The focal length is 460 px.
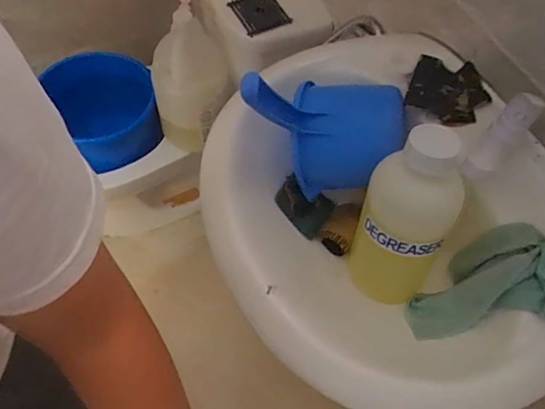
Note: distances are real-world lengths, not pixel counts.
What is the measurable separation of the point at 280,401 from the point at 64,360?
91.5 centimetres

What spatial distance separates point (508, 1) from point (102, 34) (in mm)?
1071

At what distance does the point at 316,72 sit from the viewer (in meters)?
0.617

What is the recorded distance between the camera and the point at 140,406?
372mm

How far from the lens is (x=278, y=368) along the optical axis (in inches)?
47.03

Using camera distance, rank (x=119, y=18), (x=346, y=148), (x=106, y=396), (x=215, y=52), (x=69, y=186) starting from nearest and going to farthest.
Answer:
(x=69, y=186), (x=106, y=396), (x=346, y=148), (x=215, y=52), (x=119, y=18)

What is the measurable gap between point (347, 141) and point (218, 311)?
0.849 meters

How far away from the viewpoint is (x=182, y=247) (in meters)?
1.317

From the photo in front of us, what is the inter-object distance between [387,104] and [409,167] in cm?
10.1

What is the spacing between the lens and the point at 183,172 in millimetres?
1302

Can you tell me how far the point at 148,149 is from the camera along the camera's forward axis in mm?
1071

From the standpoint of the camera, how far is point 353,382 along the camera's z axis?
1.427 ft

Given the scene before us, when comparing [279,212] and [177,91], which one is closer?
[279,212]

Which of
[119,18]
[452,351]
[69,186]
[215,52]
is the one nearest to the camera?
[69,186]

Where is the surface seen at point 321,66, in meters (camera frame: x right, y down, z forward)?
(0.066, -0.188, 0.623)

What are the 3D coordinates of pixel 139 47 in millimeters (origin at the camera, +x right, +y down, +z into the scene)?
(-349, -412, 1218)

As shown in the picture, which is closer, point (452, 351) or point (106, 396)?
point (106, 396)

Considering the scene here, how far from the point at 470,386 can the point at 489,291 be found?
106 millimetres

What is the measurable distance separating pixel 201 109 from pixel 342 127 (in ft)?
1.665

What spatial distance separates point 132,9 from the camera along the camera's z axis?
3.812ft

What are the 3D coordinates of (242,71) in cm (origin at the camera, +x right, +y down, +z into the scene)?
(-5.6, -25.3, 87.6)

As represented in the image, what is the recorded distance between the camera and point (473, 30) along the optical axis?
546 mm
